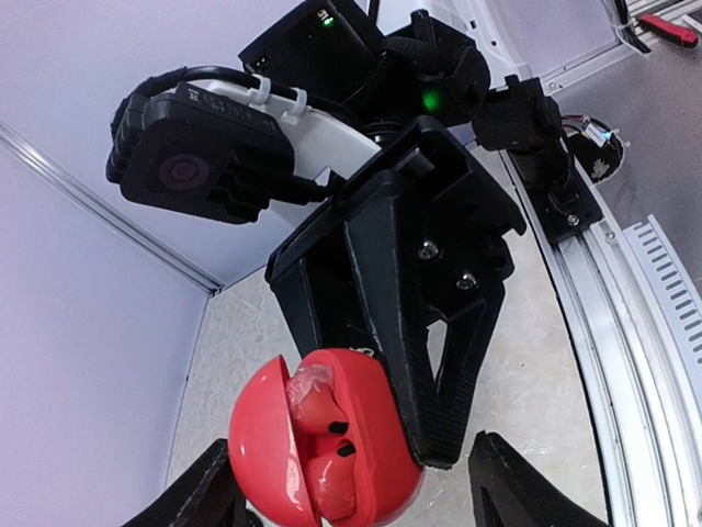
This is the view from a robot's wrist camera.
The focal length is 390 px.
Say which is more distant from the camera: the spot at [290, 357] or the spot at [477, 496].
The spot at [290, 357].
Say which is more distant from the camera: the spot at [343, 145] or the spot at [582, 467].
The spot at [582, 467].
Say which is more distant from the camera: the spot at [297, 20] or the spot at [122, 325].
The spot at [122, 325].
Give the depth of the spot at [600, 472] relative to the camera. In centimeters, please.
~23.3 cm.
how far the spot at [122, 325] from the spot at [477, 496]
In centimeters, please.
~80.6 cm.
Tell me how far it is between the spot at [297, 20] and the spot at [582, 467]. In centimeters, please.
~36.3 cm.
